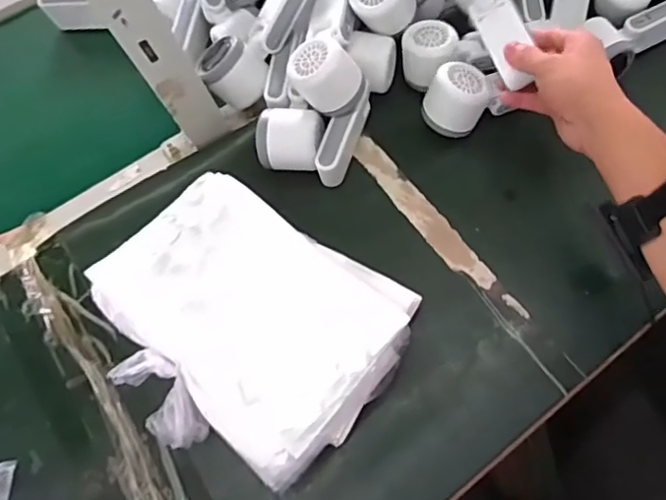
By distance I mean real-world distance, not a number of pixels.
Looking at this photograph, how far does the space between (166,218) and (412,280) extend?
0.726ft

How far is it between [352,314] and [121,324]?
0.184m

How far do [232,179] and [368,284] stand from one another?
0.520ft

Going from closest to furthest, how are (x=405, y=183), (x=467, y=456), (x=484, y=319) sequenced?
(x=467, y=456) → (x=484, y=319) → (x=405, y=183)

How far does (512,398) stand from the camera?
0.475 metres

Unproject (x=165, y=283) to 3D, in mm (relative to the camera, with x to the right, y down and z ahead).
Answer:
(-130, 26, 510)

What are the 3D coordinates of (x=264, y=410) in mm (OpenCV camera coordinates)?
(-46, 118, 458)

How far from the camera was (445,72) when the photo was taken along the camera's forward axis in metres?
0.536

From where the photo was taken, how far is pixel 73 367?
560mm

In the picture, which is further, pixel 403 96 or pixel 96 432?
pixel 403 96

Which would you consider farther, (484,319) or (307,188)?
(307,188)

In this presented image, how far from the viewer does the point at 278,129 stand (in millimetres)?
553

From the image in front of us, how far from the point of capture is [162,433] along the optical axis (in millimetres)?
513

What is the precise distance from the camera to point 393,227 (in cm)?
56.0

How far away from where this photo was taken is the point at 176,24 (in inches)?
26.49

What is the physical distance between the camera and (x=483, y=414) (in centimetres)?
47.3

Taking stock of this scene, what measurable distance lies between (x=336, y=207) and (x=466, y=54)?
8.19 inches

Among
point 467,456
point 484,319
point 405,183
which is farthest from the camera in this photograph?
point 405,183

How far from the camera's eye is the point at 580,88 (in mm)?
418

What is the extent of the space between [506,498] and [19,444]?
0.795 meters

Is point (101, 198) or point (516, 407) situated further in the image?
point (101, 198)

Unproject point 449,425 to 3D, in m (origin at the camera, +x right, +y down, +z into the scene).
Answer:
(0.097, 0.142, 0.472)

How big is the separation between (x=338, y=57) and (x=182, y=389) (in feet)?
1.011
